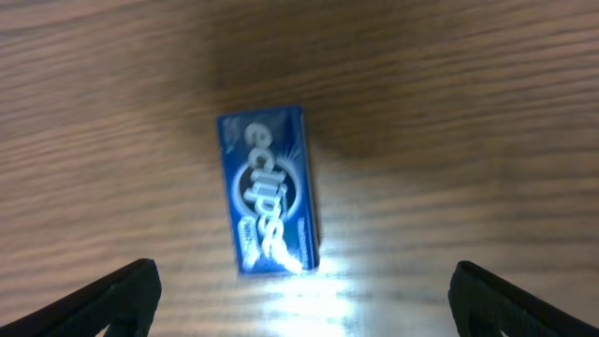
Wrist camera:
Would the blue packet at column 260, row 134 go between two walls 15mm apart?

No

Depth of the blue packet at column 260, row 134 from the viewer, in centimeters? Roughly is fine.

Roughly 13cm

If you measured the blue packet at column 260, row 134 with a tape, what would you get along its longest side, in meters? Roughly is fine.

Roughly 0.07m

